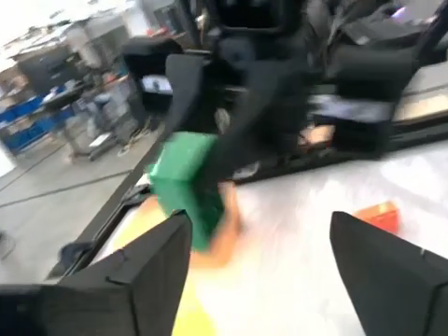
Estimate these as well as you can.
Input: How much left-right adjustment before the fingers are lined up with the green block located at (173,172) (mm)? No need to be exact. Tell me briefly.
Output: Close to 39 millimeters left.
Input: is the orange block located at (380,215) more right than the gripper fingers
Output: yes
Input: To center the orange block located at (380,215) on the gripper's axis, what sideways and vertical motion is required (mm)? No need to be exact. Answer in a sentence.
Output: Shift 167 millimeters right and 122 millimeters down.
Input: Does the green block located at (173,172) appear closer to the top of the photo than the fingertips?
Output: Yes.
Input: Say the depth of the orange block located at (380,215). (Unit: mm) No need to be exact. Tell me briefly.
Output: Roughly 370 millimeters.
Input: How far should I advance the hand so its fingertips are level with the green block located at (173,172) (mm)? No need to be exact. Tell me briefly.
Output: Roughly 37 millimeters.
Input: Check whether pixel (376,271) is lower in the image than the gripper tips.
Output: Yes.
